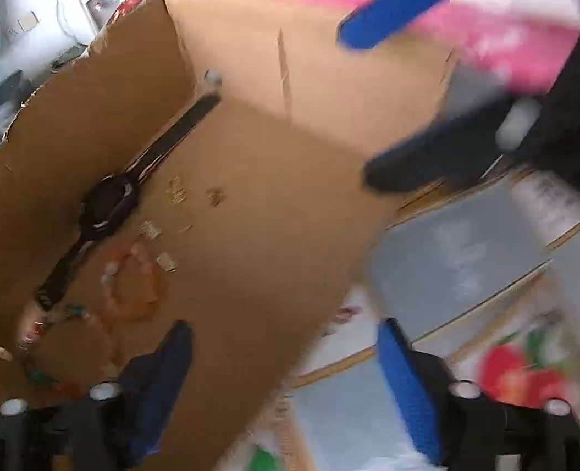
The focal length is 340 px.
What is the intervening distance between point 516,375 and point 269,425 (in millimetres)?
169

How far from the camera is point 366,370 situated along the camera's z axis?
7.58 inches

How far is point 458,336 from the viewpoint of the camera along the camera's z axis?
0.642 ft

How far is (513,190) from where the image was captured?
9.44 inches

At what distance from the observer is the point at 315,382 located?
192mm

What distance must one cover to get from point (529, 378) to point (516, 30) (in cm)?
40.2

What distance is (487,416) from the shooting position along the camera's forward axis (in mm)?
60

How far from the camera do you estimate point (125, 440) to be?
6.0cm

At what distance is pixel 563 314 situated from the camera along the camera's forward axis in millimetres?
191

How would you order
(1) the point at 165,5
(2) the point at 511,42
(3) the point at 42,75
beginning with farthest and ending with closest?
(3) the point at 42,75 > (2) the point at 511,42 > (1) the point at 165,5

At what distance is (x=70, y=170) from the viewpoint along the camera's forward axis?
0.22 meters

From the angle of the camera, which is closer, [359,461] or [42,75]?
[359,461]

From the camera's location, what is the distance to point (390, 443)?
17.2cm

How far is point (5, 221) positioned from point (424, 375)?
0.903 feet

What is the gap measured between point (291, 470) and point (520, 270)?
212mm

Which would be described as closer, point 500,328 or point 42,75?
point 500,328

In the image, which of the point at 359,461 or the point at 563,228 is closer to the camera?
the point at 359,461

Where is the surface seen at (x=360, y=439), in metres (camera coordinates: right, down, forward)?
(0.043, 0.123, 0.175)

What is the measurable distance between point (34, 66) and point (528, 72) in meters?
2.00

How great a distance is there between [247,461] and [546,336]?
0.22 meters

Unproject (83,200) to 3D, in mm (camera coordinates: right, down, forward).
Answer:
(-169, -29, 239)

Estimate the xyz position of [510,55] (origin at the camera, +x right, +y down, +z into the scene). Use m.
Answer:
(0.258, -0.213, 0.292)

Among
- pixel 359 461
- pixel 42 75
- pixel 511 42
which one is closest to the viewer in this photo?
pixel 359 461
